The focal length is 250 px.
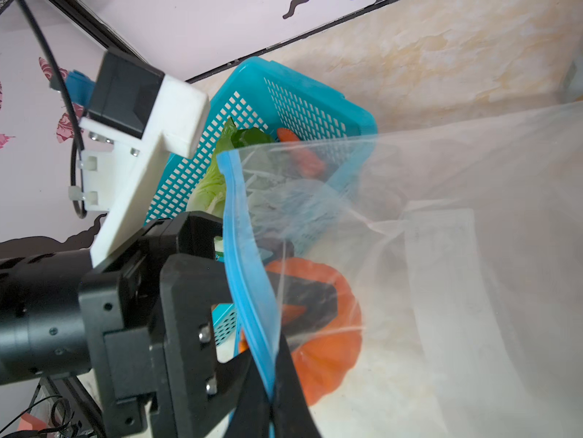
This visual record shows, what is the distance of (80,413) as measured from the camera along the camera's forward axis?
16.69 inches

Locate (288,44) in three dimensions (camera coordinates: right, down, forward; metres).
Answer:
(-0.008, -0.349, 0.509)

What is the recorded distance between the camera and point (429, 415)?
8.76 inches

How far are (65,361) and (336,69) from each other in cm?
44.4

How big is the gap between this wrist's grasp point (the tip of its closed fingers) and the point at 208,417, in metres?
0.036

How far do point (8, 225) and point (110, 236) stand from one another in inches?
25.02

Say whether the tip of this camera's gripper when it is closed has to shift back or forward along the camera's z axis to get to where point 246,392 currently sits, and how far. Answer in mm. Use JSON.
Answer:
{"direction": "back", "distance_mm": 28}

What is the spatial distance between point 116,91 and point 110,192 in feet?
0.183

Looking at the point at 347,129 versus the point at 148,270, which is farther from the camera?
the point at 347,129

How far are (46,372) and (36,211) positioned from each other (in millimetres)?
630

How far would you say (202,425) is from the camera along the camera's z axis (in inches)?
3.79

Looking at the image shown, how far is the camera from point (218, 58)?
0.598 meters

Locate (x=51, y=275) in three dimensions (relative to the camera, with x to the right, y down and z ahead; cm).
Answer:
(-11.6, 2.6, 10.9)

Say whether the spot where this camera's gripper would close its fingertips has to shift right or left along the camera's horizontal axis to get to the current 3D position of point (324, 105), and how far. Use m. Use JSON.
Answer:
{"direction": "right", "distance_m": 0.042}

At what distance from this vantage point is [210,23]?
51.7 cm

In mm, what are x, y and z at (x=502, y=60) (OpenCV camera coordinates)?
(227, -161, 280)

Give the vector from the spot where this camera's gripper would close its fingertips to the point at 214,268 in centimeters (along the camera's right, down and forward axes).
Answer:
(-2.2, -2.8, 0.2)

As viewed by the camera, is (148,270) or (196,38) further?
(196,38)

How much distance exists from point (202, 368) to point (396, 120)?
327 mm

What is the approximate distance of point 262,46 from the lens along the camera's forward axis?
54.5cm

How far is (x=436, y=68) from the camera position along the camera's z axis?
12.35 inches

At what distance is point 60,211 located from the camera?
1.801ft

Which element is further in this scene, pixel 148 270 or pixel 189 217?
pixel 189 217

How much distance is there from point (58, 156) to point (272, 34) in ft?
1.872

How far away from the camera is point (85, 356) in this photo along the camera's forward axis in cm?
10.8

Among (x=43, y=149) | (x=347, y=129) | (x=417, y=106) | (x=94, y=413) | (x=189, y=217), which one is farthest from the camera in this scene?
(x=43, y=149)

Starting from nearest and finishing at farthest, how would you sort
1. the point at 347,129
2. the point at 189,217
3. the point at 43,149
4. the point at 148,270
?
the point at 148,270
the point at 189,217
the point at 347,129
the point at 43,149
